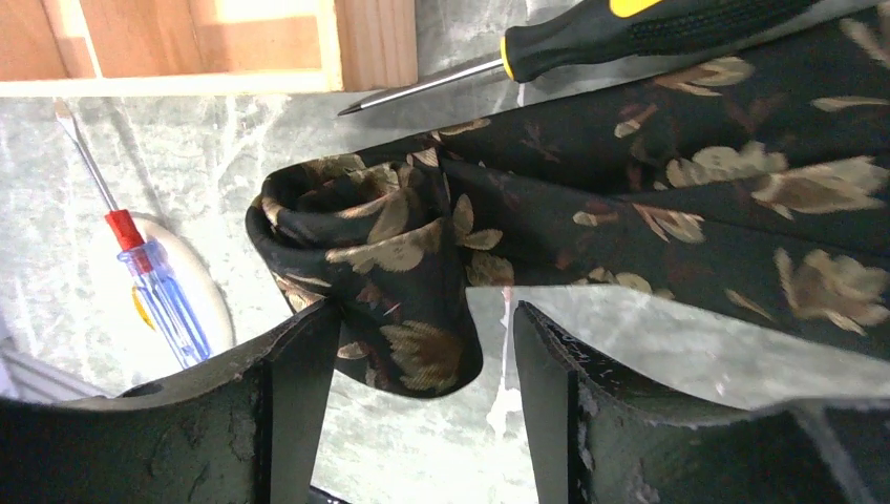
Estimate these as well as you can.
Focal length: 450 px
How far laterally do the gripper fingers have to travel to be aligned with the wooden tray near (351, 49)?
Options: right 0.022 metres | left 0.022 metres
left 0.022 metres

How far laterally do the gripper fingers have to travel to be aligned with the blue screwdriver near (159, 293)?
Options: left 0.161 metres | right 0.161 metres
left 0.161 metres

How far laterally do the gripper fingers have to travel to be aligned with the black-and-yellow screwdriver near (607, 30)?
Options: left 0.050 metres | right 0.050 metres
right 0.050 metres

